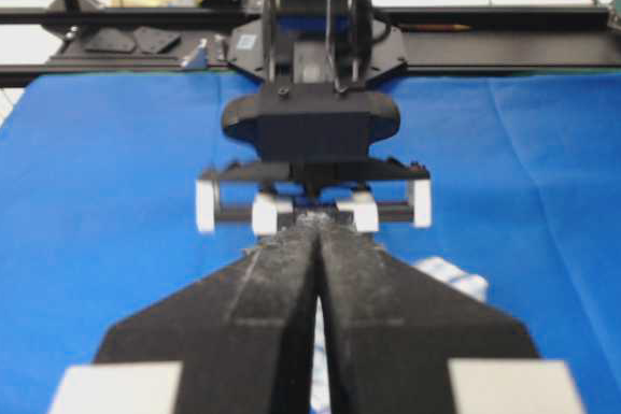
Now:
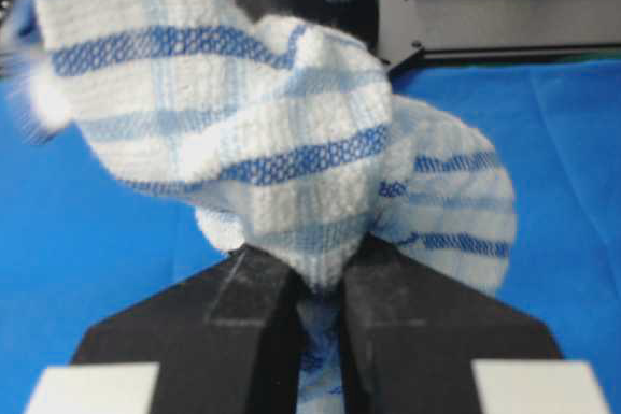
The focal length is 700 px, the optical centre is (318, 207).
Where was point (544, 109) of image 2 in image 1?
[498, 105]
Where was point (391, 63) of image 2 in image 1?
[380, 70]
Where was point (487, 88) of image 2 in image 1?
[455, 91]
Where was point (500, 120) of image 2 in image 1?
[464, 111]
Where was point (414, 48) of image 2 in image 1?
[399, 61]
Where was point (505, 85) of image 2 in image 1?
[469, 89]
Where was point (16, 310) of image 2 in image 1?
[90, 216]
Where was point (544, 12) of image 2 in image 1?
[504, 45]
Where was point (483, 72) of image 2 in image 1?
[453, 81]
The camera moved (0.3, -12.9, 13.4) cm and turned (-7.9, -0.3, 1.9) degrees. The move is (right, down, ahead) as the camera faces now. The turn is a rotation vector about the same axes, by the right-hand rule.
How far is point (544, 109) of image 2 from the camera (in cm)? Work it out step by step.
Same point in image 1: (498, 105)
Lens distortion: small
With the camera's turn undone = (498, 105) rotated by (7.9, 0.3, -1.9) degrees = (502, -3)
Disparity in y = -3 - 109 = -112 px
Pixels from centre = -3 - 207 = -210 px
Depth = (focal length * move down - pixels from centre * move ahead) / disparity = (700 * (-12.9) - (-210) * 13.4) / (-112) = (-9030 - (-2814)) / (-112) = -6216 / (-112) = 55.5 cm
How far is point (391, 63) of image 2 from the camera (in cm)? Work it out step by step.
Same point in image 1: (380, 70)
Lens distortion: small
With the camera's turn undone = (380, 70) rotated by (7.9, 0.3, -1.9) degrees = (380, -36)
Disparity in y = -36 - 63 = -99 px
Pixels from centre = -36 - 207 = -243 px
Depth = (focal length * move down - pixels from centre * move ahead) / disparity = (700 * (-12.9) - (-243) * 13.4) / (-99) = (-9030 - (-3256.2)) / (-99) = -5773.8 / (-99) = 58.3 cm
